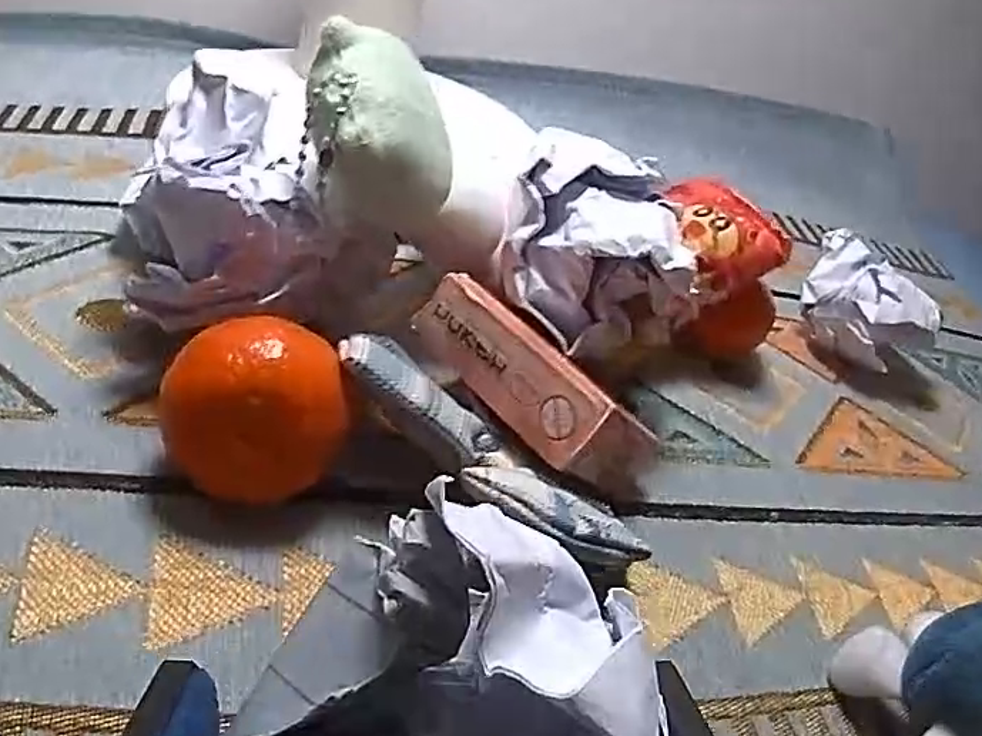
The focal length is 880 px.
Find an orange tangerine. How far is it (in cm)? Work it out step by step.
Pixel: (257, 408)
Edges: (161, 433), (354, 386)
Size in pixels = √((354 - 161)² + (433 - 386)²) = 199 px
True size ≈ 4.1 cm
Distance from the camera = focal length × true size / size in pixels = 880 × 4.1 / 199 = 18.1 cm
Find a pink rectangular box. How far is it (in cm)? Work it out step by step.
Pixel: (542, 372)
Edges: (503, 425), (564, 354)
Size in pixels = √((564 - 503)² + (425 - 354)²) = 94 px
True size ≈ 2.1 cm
Distance from the camera = focal length × true size / size in pixels = 880 × 2.1 / 94 = 19.7 cm
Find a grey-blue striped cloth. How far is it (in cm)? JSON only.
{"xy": [421, 415], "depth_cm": 18.6}
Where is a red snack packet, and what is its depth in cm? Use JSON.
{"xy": [727, 230], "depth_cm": 25.1}
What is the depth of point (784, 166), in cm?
44.9
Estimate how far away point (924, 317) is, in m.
0.282
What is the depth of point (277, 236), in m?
0.194
